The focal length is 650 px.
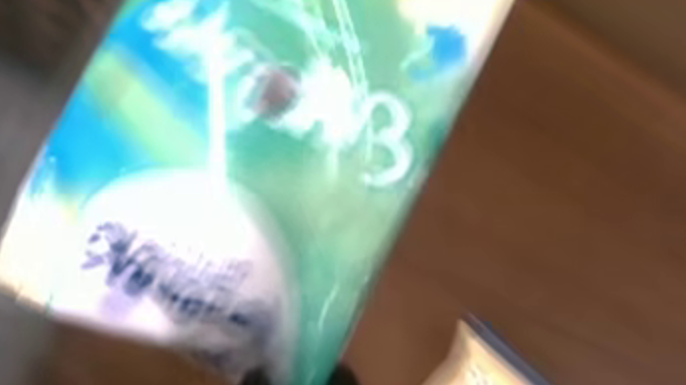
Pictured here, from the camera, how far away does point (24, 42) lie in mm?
355

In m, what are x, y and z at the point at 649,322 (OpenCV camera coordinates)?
(0.222, 0.094, 0.488)

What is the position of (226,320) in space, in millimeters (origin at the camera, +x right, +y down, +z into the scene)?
(-17, 18, 91)

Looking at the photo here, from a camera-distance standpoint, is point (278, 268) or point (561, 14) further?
point (561, 14)

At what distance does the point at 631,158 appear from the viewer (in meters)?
0.51

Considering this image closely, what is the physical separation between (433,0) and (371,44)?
0.01 metres

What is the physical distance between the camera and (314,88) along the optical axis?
92 millimetres

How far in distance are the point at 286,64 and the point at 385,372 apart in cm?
35.0

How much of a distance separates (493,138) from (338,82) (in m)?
0.40

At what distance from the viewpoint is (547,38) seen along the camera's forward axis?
51.2 centimetres

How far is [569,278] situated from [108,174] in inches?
17.04

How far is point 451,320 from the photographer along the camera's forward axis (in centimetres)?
43.7

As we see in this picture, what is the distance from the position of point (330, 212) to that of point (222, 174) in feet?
0.05

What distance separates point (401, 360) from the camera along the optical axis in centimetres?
42.0

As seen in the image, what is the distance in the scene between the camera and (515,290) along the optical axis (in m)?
0.46

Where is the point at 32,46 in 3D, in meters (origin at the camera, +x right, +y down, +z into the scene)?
(-0.178, -0.083, 0.357)

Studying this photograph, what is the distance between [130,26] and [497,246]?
397 millimetres

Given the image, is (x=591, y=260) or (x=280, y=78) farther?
(x=591, y=260)

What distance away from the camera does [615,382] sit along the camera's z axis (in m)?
0.47

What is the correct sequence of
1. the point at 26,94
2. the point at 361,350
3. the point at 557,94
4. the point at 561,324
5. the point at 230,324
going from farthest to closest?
the point at 557,94 > the point at 561,324 > the point at 361,350 > the point at 26,94 > the point at 230,324

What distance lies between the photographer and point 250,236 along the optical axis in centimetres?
9.2

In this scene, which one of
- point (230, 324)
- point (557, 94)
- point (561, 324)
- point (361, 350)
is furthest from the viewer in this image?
point (557, 94)

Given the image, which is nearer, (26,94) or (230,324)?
(230,324)
